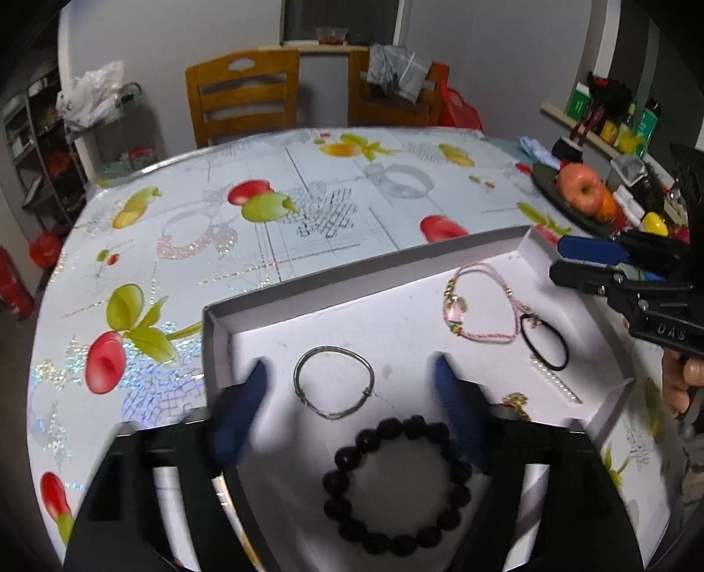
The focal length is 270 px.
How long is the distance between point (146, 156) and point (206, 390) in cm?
104.4

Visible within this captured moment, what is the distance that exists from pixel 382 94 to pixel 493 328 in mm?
1034

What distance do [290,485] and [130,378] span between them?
0.444 ft

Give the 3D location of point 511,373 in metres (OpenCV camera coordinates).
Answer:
(0.118, 0.061, 0.169)

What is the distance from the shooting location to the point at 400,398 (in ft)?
0.512

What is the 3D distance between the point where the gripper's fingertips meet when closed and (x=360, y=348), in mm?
45

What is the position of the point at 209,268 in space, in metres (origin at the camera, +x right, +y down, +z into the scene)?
(-0.121, -0.019, 0.206)

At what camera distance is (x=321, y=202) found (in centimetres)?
27.1

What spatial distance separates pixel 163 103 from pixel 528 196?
123.2 centimetres

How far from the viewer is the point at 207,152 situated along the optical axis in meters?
0.333

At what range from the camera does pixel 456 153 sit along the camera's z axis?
40.3 centimetres

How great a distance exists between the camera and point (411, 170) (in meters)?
0.338

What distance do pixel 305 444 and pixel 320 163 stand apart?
318mm

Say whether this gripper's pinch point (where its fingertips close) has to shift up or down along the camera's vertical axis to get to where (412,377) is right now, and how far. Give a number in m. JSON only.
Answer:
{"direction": "down", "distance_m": 0.021}

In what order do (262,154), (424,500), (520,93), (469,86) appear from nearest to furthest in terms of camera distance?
1. (424,500)
2. (262,154)
3. (520,93)
4. (469,86)

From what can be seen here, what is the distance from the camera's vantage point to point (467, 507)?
0.369 feet

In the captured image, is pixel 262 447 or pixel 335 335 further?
pixel 335 335

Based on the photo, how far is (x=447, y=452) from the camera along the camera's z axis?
0.127 meters

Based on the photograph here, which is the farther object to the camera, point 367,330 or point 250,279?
point 250,279

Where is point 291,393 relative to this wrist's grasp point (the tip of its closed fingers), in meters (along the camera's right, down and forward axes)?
(-0.036, 0.027, 0.022)

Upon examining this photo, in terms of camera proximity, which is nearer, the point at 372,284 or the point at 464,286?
the point at 372,284

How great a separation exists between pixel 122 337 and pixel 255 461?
146 millimetres

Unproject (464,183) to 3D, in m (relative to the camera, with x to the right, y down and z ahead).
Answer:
(0.157, -0.151, 0.337)

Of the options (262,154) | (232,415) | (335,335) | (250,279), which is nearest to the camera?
(232,415)

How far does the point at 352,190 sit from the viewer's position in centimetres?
29.1

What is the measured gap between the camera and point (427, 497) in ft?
0.383

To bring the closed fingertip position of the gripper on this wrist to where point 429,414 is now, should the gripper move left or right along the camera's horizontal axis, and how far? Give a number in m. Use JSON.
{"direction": "right", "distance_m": 0.048}
